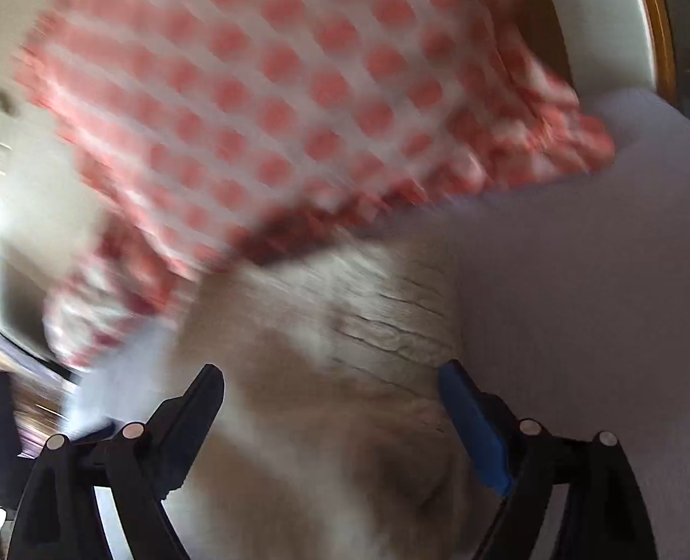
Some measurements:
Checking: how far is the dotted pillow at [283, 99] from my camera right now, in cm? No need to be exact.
20cm
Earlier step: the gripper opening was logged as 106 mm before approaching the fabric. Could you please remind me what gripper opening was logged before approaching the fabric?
106 mm
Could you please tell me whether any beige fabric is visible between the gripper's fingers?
Yes, there is.
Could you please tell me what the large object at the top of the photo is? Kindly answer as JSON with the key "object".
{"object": "pillow"}
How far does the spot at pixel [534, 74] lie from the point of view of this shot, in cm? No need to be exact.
20cm
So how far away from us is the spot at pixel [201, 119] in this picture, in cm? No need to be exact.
20cm
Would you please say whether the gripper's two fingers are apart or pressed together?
They are apart.
